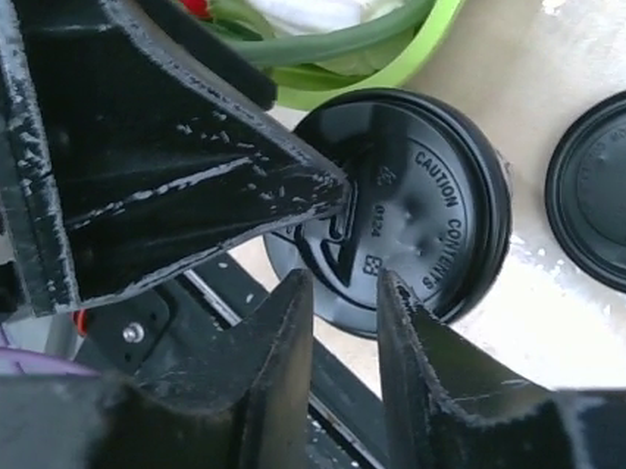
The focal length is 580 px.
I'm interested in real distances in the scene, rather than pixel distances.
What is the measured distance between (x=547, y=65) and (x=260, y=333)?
0.751 ft

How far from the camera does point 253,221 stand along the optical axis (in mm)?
158

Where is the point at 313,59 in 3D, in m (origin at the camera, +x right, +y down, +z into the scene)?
(0.000, -0.069, 0.225)

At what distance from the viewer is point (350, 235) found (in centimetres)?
19.6

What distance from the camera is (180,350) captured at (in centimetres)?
39.6

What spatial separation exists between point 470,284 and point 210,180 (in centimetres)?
8.7

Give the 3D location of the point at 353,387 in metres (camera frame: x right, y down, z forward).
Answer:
(0.024, 0.090, 0.345)

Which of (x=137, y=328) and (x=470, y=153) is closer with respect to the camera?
(x=470, y=153)

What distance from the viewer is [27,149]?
110mm

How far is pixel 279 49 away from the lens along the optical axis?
0.223 meters

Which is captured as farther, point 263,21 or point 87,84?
point 263,21

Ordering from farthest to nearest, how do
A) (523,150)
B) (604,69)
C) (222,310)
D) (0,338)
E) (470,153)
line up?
1. (0,338)
2. (222,310)
3. (523,150)
4. (604,69)
5. (470,153)

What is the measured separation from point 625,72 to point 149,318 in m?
0.320

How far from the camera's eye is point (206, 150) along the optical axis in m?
0.138

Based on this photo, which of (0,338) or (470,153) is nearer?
(470,153)

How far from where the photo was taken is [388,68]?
222mm

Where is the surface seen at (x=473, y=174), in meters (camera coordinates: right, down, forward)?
(0.050, -0.019, 0.175)

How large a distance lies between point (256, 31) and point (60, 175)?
5.93 inches

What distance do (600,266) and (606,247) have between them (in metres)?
0.012

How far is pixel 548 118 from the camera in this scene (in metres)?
0.271

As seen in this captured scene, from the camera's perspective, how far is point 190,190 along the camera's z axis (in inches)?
5.63

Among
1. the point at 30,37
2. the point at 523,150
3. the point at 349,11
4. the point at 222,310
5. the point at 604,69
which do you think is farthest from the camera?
the point at 222,310

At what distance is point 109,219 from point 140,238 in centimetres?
1.0
